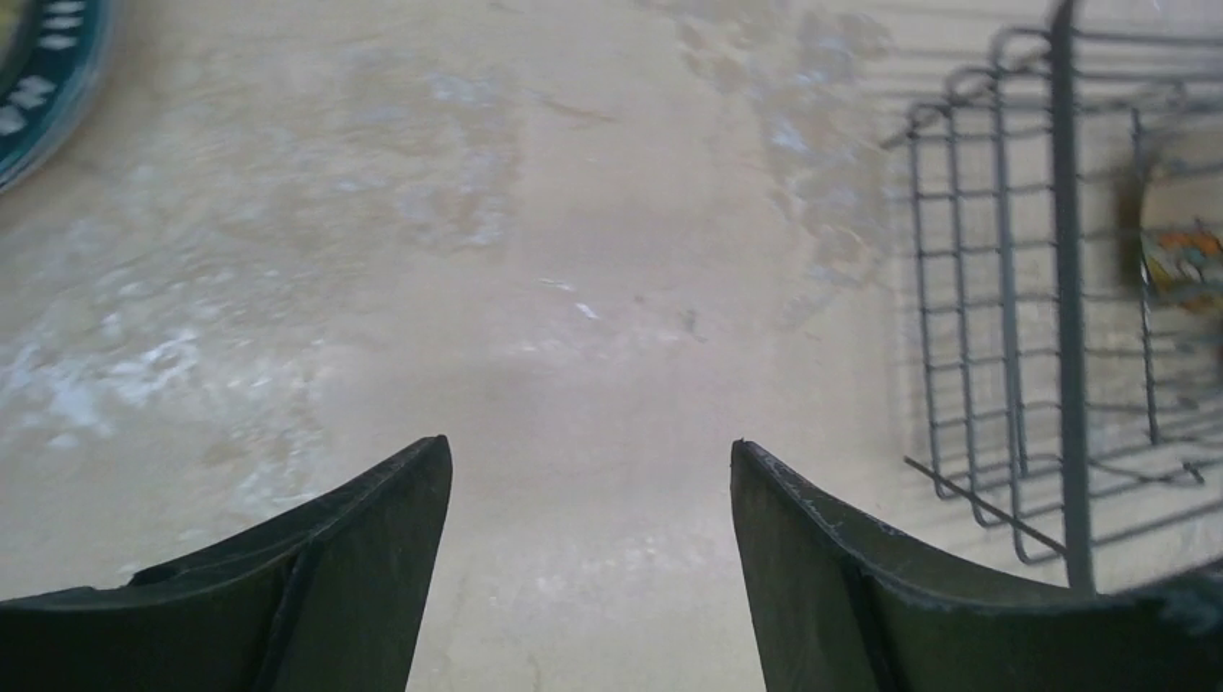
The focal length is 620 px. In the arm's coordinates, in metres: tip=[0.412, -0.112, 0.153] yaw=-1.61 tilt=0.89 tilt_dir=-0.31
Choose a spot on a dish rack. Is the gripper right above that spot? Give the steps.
Dish rack: at (1072, 385)
Going straight down, the gripper lands at: (507, 405)
Offset right in the image ≈ 0.197 m
Offset up in the image ≈ 0.012 m
Image right, in the arm's axes = (cos(yaw), sin(yaw)) = (cos(-1.61), sin(-1.61)) = (-0.039, -0.999)
Image up, in the arm's axes = (-sin(yaw), cos(yaw)) = (0.999, -0.039)
Move = offset right × image right + offset up × image up = 0.197 × (-0.039, -0.999) + 0.012 × (0.999, -0.039) = (0.004, -0.197) m
Goal = tip + move = (0.412, -0.112) + (0.004, -0.197) = (0.416, -0.309) m
Length of the move = √(0.004² + (-0.197)²) = 0.197 m
Lined up (within 0.02 m)? 0.197 ≥ 0.02, so no
